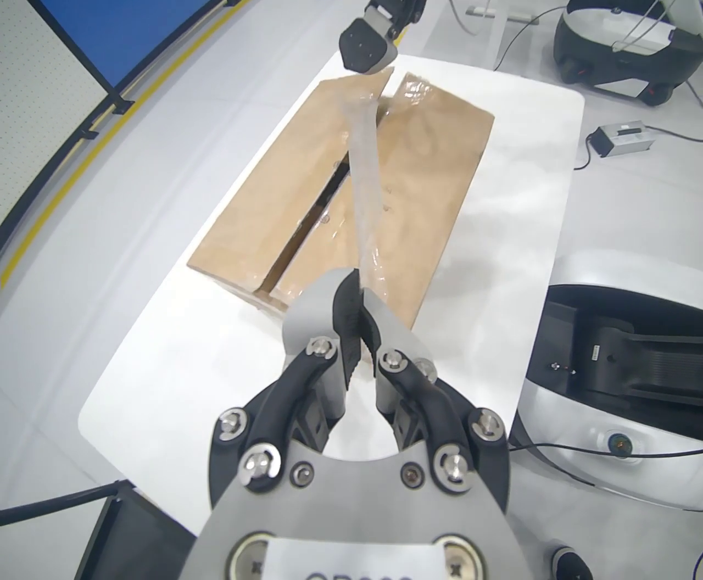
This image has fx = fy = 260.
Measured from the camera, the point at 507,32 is 154.4 cm away.
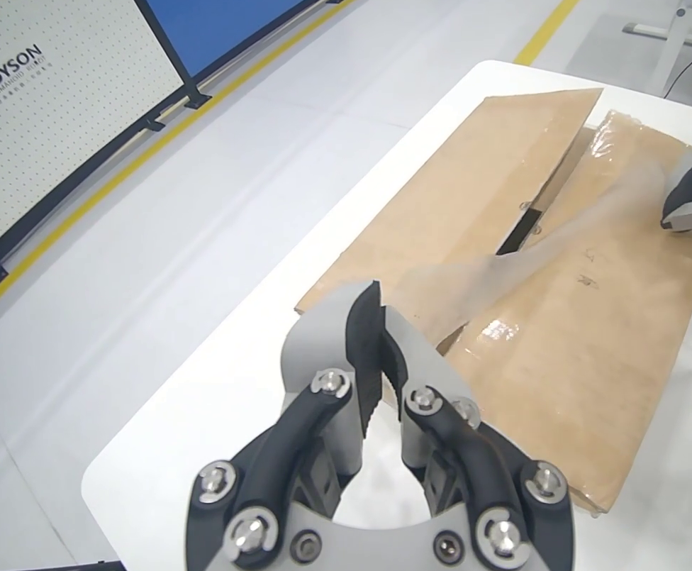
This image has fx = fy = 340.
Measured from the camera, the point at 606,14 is 178.9 cm away.
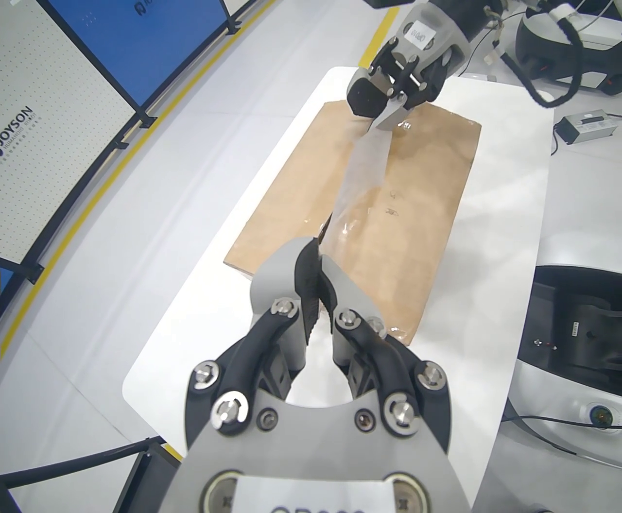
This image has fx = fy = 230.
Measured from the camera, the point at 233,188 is 141.1 cm away.
